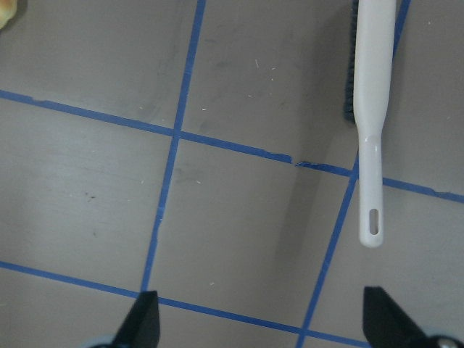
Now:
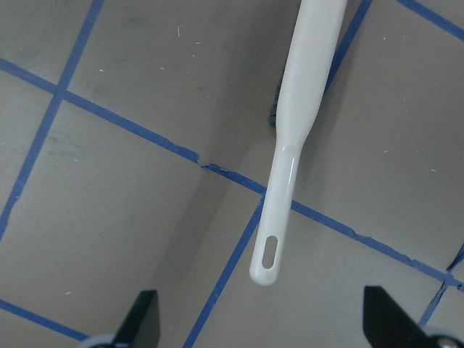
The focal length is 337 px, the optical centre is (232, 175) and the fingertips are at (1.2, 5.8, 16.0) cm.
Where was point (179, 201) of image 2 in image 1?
[283, 196]
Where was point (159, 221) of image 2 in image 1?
[270, 215]
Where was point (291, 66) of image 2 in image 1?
[360, 68]
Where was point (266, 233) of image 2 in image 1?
[367, 207]
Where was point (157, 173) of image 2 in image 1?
[262, 178]
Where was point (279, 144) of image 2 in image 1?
[362, 136]
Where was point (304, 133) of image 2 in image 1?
[381, 122]
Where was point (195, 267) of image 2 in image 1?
[305, 245]
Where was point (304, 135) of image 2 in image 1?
[381, 125]
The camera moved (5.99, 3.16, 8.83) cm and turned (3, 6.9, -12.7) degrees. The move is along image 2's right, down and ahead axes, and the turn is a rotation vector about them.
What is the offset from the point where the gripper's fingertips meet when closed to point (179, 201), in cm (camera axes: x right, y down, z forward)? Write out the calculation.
Match in image 1: (283, 196)
Lens distortion: small
Without the rotation = (283, 196) rotated by (-3, -6.9, 12.7) degrees = (235, 220)
Shift in x = 235 - 179 = 56 px
Pixels from centre = 235 - 232 = 3 px
Depth = (focal length × move right - pixels from centre × move ahead) / shift = (337 × 5.99 - 3 × 8.83) / 56 = (2018.63 - 26.49) / 56 = 1992.14 / 56 = 35.6 cm
Right of the camera = (x - centre x) × depth / focal length = (179 - 232) × 35.6 / 337 = -5.6 cm
Down from the camera = (y - centre y) × depth / focal length = (201 - 175) × 35.6 / 337 = 2.7 cm
From the fingertips = (right, down, depth) - fingertips = (-5.6, 2.7, 35.6) - (1.2, 5.8, 16.0) = (-6.8, -3.1, 19.6) cm
If I closed now, would that point be between the fingertips? no
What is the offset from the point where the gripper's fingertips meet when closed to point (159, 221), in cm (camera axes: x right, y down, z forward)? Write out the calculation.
Match in image 1: (270, 215)
Lens distortion: small
Without the rotation = (270, 215) rotated by (-3, -6.9, 12.7) degrees = (218, 236)
Shift in x = 218 - 159 = 59 px
Pixels from centre = 218 - 232 = -14 px
Depth = (focal length × move right - pixels from centre × move ahead) / shift = (337 × 5.99 - (-14) × 8.83) / 59 = (2018.63 - (-123.62)) / 59 = 2142.25 / 59 = 36.3 cm
Right of the camera = (x - centre x) × depth / focal length = (159 - 232) × 36.3 / 337 = -7.9 cm
Down from the camera = (y - centre y) × depth / focal length = (221 - 175) × 36.3 / 337 = 5.0 cm
From the fingertips = (right, down, depth) - fingertips = (-7.9, 5.0, 36.3) - (1.2, 5.8, 16.0) = (-9.1, -0.8, 20.3) cm
If I closed now, would that point be between the fingertips? no
